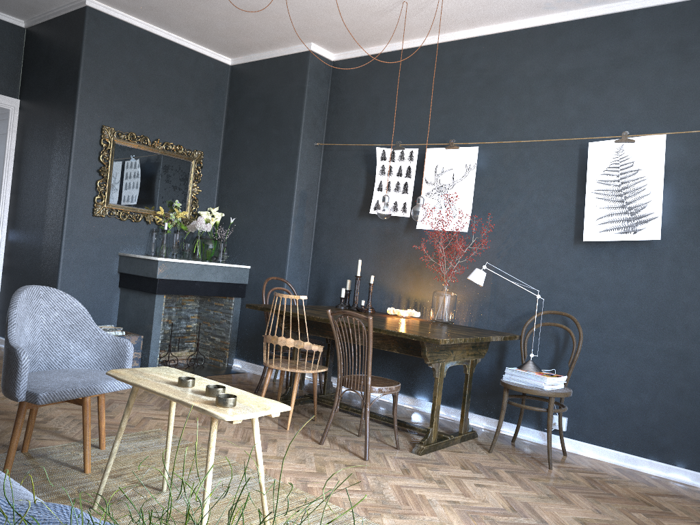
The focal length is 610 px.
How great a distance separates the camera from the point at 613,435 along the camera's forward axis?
3.90 metres

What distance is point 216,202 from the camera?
20.0 feet

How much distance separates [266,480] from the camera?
2907 millimetres

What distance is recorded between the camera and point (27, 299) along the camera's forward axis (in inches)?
112

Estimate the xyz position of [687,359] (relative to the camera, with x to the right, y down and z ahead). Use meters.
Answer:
(2.04, 0.53, 3.66)

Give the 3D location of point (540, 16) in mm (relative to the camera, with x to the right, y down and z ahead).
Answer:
(1363, -1834, 4341)

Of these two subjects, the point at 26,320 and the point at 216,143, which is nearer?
the point at 26,320

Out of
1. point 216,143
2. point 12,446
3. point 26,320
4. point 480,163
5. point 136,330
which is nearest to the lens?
point 12,446

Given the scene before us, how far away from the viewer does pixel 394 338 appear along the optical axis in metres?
3.80

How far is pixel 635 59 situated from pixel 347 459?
10.3 feet

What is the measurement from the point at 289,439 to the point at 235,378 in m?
1.75

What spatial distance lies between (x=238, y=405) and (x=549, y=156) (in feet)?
10.1

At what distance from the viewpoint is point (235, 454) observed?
3.24m

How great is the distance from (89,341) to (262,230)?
2724 millimetres

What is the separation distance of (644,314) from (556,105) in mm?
1564

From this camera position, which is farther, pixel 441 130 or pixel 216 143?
pixel 216 143

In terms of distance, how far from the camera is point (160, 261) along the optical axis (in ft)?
16.3

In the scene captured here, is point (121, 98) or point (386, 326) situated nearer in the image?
point (386, 326)

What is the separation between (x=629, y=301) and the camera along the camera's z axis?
389 cm

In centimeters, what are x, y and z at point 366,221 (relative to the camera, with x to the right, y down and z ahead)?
(15, -44, 527)

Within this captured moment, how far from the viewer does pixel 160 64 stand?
549cm

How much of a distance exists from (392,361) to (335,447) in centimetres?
154

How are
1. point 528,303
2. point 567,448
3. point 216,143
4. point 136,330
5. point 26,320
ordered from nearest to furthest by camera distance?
point 26,320
point 567,448
point 528,303
point 136,330
point 216,143
